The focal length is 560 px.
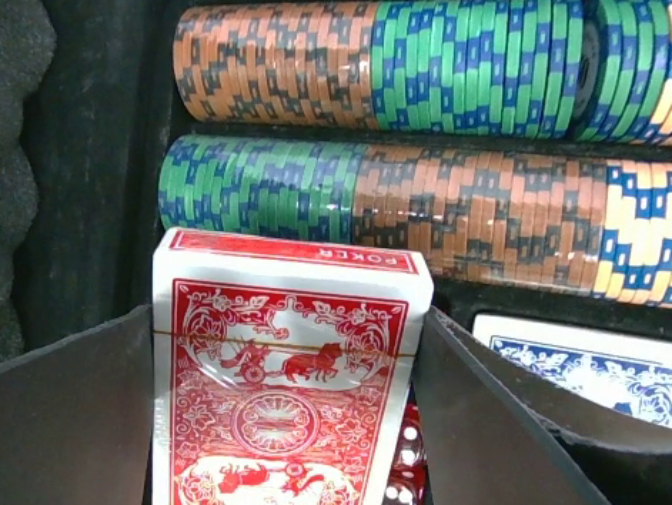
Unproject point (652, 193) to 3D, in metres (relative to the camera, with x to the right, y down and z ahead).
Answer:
(0.080, -0.015, 0.148)

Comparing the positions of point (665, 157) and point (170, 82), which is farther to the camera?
point (170, 82)

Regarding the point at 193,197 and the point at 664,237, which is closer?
the point at 664,237

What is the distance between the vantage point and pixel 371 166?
6.65 inches

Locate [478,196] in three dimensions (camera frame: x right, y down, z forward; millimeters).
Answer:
(39, -16, 158)

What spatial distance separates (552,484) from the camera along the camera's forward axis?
7.0cm

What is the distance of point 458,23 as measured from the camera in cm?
15.9

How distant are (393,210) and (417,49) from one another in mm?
46

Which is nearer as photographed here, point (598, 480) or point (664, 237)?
point (598, 480)

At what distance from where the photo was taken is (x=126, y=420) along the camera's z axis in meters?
0.106

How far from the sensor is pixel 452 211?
159 millimetres

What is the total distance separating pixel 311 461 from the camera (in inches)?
5.86

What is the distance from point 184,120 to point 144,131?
0.049 ft

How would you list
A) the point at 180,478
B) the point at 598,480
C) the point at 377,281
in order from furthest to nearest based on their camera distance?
the point at 180,478 > the point at 377,281 > the point at 598,480

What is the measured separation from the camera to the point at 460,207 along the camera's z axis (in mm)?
159

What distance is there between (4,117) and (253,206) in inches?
3.06

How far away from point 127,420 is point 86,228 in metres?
0.094

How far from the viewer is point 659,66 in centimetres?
14.6

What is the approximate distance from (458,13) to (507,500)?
0.129m

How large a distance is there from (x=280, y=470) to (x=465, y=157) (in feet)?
0.335

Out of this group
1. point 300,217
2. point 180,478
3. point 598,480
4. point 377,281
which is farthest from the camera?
point 300,217

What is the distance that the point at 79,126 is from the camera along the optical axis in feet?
0.585

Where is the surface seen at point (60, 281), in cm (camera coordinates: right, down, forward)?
(-9.2, 1.0, 18.0)
